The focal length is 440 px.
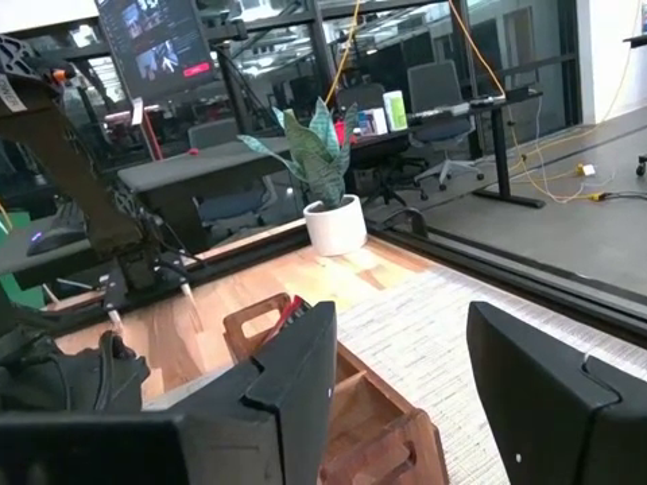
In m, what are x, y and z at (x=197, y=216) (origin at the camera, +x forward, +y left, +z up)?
(1.099, 0.302, 0.064)

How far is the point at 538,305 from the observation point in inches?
16.62

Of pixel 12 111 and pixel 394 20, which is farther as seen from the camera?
pixel 394 20

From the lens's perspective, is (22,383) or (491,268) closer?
(22,383)

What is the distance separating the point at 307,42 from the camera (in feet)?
11.77

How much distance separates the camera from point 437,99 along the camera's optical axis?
2.86 metres

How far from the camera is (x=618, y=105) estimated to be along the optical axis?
13.787 feet

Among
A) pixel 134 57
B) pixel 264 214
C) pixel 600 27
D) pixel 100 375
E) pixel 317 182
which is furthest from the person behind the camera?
pixel 600 27

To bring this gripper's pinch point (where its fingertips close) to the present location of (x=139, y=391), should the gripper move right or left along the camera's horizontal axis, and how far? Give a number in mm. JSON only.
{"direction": "left", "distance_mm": 143}

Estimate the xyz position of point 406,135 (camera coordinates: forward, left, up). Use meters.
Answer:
(2.759, -0.532, 0.682)

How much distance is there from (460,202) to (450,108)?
106.6cm

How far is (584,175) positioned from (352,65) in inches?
82.02

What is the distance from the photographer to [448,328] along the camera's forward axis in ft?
1.43

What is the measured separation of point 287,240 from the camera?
81.6cm

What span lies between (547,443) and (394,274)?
0.53 meters

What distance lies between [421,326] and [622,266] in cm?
202.7

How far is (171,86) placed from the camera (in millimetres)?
1178

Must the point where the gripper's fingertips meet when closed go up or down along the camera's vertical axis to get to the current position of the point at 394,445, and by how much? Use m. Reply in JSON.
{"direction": "down", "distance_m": 0.095}

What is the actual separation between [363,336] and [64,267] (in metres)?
0.76

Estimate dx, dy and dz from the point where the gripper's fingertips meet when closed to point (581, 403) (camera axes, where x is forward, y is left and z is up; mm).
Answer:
(-50, -14, -4)

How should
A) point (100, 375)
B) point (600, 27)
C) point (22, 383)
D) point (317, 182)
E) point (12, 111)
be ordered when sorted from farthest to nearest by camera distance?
point (600, 27) > point (317, 182) > point (12, 111) > point (100, 375) > point (22, 383)

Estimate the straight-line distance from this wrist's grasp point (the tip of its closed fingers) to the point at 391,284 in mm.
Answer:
457

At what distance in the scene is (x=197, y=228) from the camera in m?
1.10

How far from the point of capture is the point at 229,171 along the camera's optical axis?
3.549 ft

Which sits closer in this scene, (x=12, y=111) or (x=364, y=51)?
(x=12, y=111)

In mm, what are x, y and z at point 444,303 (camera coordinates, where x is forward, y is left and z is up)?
(479, -135, -69)

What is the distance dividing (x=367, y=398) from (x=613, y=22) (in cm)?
506.5
